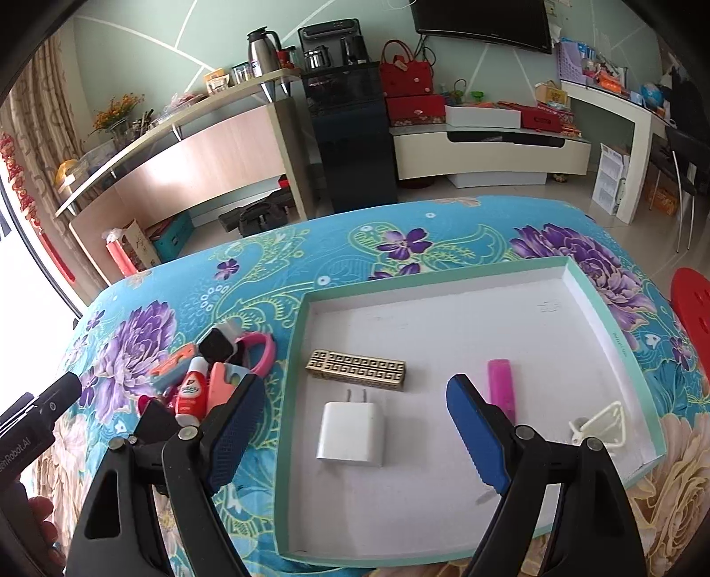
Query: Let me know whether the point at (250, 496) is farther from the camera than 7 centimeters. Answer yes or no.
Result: Yes
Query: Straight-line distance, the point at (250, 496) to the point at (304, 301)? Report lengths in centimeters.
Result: 18.2 centimeters
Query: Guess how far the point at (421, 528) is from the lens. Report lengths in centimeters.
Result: 12.9 centimeters
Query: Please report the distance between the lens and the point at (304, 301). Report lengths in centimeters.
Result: 25.6 centimeters
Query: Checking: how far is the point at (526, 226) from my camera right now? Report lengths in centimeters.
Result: 30.4 centimeters
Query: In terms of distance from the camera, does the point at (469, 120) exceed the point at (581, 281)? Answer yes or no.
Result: Yes
